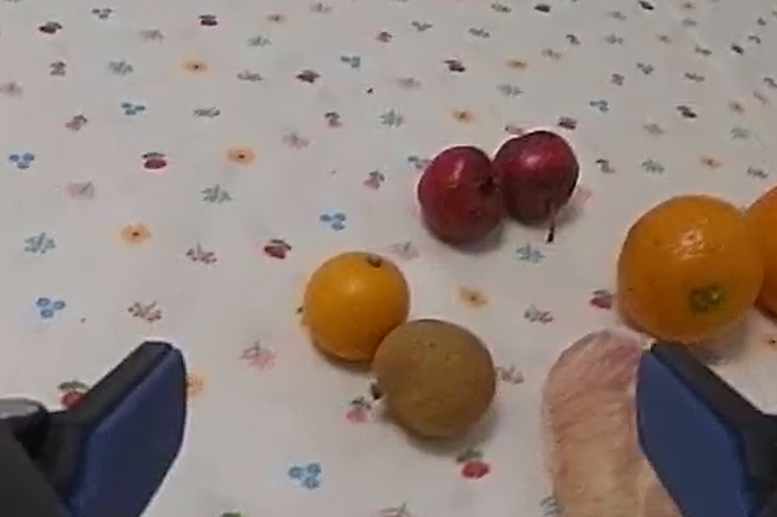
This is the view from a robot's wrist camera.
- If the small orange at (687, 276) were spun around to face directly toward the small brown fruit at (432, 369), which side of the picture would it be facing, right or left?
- left
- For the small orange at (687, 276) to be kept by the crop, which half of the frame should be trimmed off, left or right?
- left
